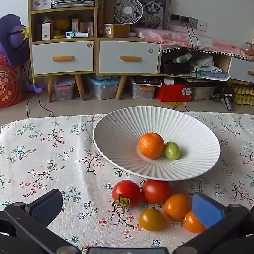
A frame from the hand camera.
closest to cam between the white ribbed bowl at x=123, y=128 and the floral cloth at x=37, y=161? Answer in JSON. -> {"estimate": "floral cloth"}
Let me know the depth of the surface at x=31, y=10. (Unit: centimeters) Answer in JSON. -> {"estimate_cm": 90.1}
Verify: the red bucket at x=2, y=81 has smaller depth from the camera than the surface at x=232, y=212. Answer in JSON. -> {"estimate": false}
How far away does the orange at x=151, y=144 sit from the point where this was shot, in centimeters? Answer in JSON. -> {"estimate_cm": 31.2}
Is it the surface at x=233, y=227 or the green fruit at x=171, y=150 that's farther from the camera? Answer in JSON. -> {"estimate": "green fruit at x=171, y=150"}
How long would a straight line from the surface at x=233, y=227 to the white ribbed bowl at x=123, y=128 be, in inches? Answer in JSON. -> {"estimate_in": 12.1}
